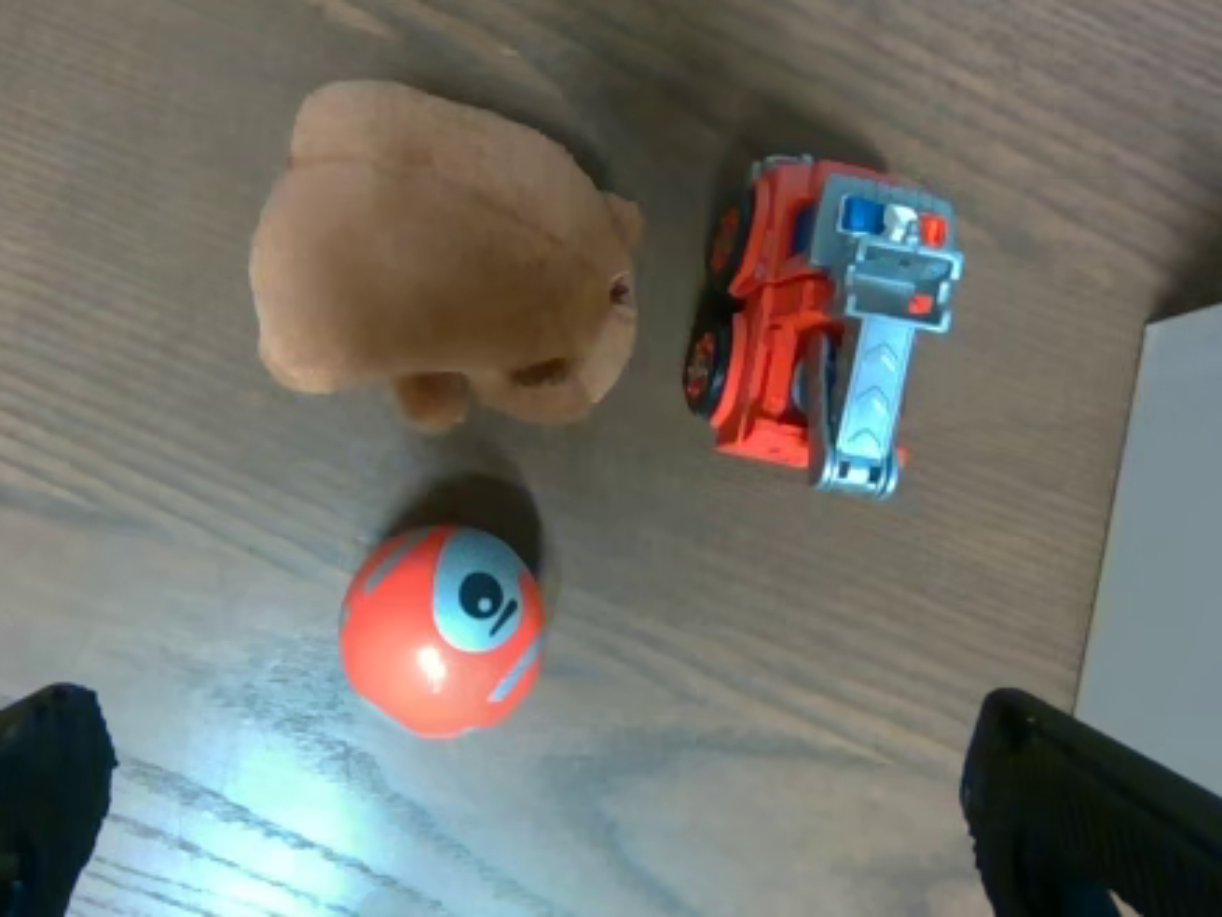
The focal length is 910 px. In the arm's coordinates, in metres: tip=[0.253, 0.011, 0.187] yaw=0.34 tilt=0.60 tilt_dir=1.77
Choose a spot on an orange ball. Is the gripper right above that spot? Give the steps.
Orange ball: pixel (440, 627)
Going straight down, the gripper lands at: (466, 617)
Offset right in the picture ≈ -0.007 m
Offset up in the picture ≈ -0.002 m
Picture right, in the arm's axes = (cos(yaw), sin(yaw)) = (cos(0.34), sin(0.34)) = (0.943, 0.333)
Picture up, in the arm's axes = (-sin(yaw), cos(yaw)) = (-0.333, 0.943)
Move = offset right · picture right + offset up · picture up = -0.007 · (0.943, 0.333) + (-0.002) · (-0.333, 0.943) = (-0.006, -0.004) m
Goal = tip + move = (0.253, 0.011) + (-0.006, -0.004) = (0.247, 0.007) m
Distance to move = √((-0.006)² + (-0.004)²) = 0.007 m
Lined up (within 0.02 m)? 0.007 < 0.02, so yes
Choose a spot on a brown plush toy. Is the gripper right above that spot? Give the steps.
Brown plush toy: pixel (446, 244)
Going straight down, the gripper lands at: (466, 617)
Offset right in the picture ≈ -0.008 m
Offset up in the picture ≈ 0.090 m
Picture right, in the arm's axes = (cos(yaw), sin(yaw)) = (cos(0.34), sin(0.34)) = (0.943, 0.333)
Picture up, in the arm's axes = (-sin(yaw), cos(yaw)) = (-0.333, 0.943)
Move = offset right · picture right + offset up · picture up = -0.008 · (0.943, 0.333) + 0.090 · (-0.333, 0.943) = (-0.038, 0.082) m
Goal = tip + move = (0.253, 0.011) + (-0.038, 0.082) = (0.215, 0.093) m
Distance to move = √((-0.038)² + 0.082²) = 0.090 m
Lined up (within 0.02 m)? 0.090 ≥ 0.02, so no
